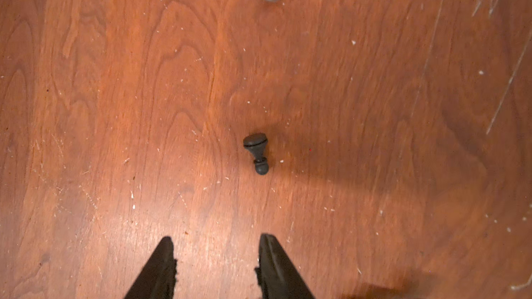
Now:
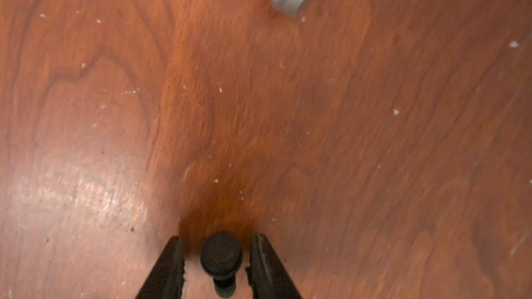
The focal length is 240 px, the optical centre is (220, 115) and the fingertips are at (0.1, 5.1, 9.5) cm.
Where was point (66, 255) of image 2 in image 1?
[169, 158]
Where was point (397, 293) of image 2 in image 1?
[395, 174]
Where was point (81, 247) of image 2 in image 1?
[177, 153]
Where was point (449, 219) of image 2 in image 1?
[419, 109]
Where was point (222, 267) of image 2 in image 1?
[256, 146]
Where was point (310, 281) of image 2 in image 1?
[322, 167]
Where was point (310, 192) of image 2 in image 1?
[308, 102]
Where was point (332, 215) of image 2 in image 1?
[327, 116]
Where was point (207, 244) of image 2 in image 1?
[247, 140]
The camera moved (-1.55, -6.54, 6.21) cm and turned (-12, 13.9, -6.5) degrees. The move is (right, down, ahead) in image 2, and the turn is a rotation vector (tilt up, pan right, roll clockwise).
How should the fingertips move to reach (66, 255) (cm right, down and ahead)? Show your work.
Match in image 1: (169, 158)
Lens distortion: small
Corrected for the turn = (169, 158) rotated by (12, -13.9, 6.5) degrees = (102, 99)
Shift in y = 99 − 255 = -156 px
Pixels from centre = 99 − 115 = -16 px
Depth = (focal length × move down − pixels from centre × move ahead) ÷ shift = (240 × (-6.54) − (-16) × 6.21) ÷ (-156) = (-1569.6 − (-99.36)) ÷ (-156) = -1470.24 ÷ (-156) = 9.4 cm
Right of the camera ≈ -6.1 cm
Down from the camera ≈ 5.1 cm
From the fingertips = (right, down, depth) − fingertips = (-6.1, 5.1, 9.4) − (0.1, 5.1, 9.5) = (-6.2, 0.0, -0.1) cm
Between the fingers? no
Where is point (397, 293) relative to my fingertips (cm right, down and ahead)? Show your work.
Match in image 1: (395, 174)
Lens distortion: small
Corrected for the turn = (395, 174) rotated by (12, -13.9, 6.5) degrees = (310, 132)
Shift in y = 132 − 293 = -161 px
Pixels from centre = 132 − 115 = 17 px
Depth = (focal length × move down − pixels from centre × move ahead) ÷ shift = (240 × (-6.54) − 17 × 6.21) ÷ (-161) = (-1569.6 − 105.57) ÷ (-161) = -1675.17 ÷ (-161) = 10.4 cm
Right of the camera ≈ 7.7 cm
Down from the camera ≈ 7.2 cm
From the fingertips = (right, down, depth) − fingertips = (7.7, 7.2, 10.4) − (0.1, 5.1, 9.5) = (7.6, 2.1, 0.9) cm
Between the fingers? no
